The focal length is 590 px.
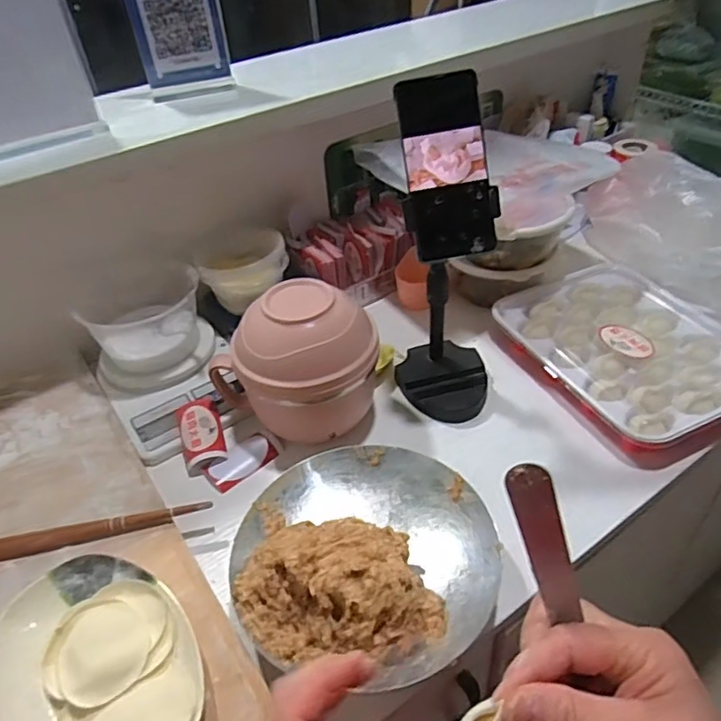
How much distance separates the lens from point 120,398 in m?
0.70

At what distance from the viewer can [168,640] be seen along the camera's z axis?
455 mm

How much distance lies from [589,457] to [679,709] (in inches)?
14.31

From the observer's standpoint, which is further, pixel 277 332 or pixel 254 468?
pixel 254 468

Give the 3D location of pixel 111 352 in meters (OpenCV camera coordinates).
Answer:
(-0.293, -0.010, 0.690)

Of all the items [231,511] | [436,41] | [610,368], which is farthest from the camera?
[436,41]

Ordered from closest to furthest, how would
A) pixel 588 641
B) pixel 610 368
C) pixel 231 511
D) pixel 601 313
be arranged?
1. pixel 588 641
2. pixel 231 511
3. pixel 610 368
4. pixel 601 313

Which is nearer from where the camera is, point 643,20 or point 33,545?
point 33,545

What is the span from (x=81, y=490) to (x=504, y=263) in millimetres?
549

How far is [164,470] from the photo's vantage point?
639mm

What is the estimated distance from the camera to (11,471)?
0.62 m

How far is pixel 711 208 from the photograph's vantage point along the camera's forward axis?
75.4 cm

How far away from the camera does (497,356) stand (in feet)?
2.38

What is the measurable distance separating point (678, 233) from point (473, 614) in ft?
1.93

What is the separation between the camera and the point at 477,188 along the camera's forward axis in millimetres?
526

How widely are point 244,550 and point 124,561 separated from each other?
10.3cm

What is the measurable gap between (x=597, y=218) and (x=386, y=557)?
669 mm

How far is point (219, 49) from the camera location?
695 mm

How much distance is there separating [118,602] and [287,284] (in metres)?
0.32

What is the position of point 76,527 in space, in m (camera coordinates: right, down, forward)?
(-0.268, 0.157, 0.552)

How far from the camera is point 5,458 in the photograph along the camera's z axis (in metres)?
0.64

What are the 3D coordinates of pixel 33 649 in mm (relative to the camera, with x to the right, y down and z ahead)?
(-256, 226, 458)

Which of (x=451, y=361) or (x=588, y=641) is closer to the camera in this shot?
(x=588, y=641)
